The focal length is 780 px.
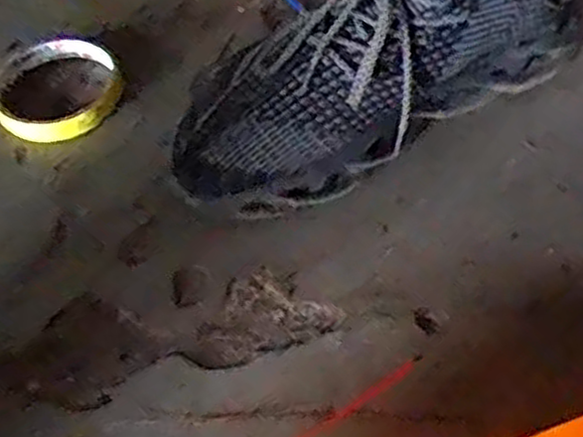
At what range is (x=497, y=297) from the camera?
406 mm

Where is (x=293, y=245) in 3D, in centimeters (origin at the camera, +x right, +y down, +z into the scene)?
(0.1, 1.5, 43.2)

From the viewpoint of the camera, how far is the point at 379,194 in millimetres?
449

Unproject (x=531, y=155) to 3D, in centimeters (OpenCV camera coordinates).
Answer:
(14.4, -3.8, 46.9)

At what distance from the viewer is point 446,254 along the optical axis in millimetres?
424

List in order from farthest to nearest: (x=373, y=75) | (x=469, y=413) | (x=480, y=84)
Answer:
(x=480, y=84) → (x=373, y=75) → (x=469, y=413)

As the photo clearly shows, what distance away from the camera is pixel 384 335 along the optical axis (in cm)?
39.6

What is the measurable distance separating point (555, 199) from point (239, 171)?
0.182m

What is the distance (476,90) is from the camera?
47.6 centimetres

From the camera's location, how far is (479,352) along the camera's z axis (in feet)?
1.270

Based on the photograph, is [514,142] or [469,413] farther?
[514,142]

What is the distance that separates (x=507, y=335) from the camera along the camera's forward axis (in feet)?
1.284

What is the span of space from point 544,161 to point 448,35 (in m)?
0.105

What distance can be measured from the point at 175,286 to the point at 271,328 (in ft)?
0.193

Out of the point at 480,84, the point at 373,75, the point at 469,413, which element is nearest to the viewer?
the point at 469,413

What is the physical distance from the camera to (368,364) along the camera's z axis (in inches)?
15.26

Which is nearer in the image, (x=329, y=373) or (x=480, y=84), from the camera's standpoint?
(x=329, y=373)

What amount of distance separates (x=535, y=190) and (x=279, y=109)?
0.514ft

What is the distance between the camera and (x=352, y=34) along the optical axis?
41.4cm

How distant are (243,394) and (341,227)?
0.110 meters

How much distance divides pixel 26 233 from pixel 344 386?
20.5cm

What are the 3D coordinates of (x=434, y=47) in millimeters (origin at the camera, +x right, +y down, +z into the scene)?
(76, -91, 417)

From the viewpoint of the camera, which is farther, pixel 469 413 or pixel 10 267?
pixel 10 267
